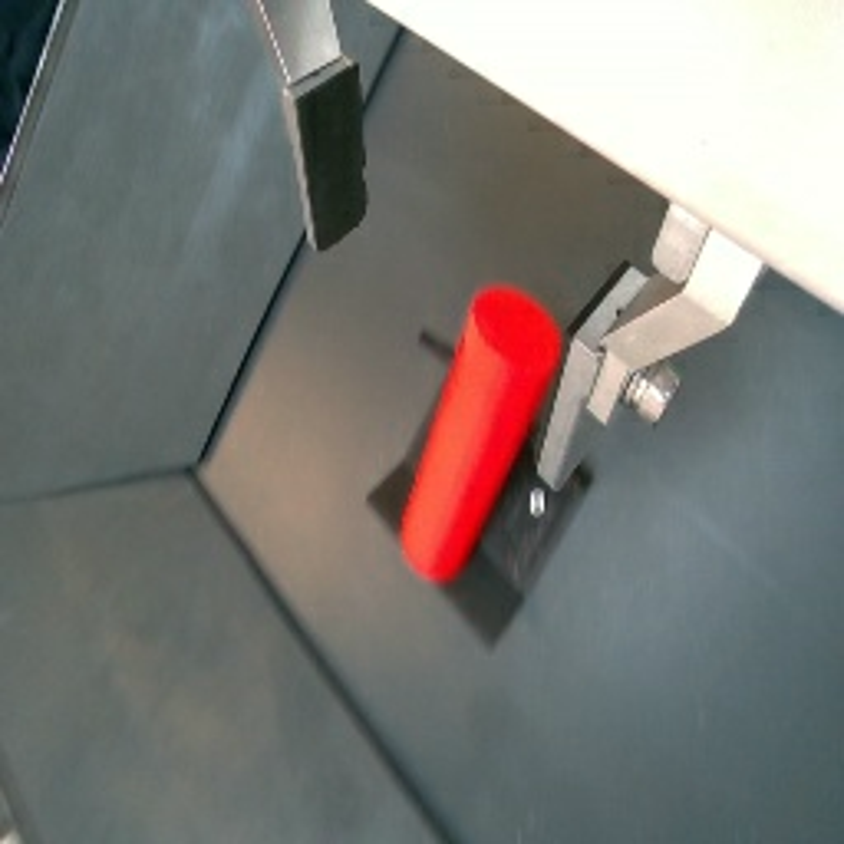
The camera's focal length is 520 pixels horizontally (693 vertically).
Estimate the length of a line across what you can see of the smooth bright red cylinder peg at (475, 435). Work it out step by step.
Actual size ~ 5.1 cm
Edge pixels: (433, 421), (520, 450)
Size in pixels = sqrt((520 - 433)**2 + (450 - 421)**2) = 92 px
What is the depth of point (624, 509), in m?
0.34
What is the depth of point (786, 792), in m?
0.30
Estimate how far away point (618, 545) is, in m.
0.34
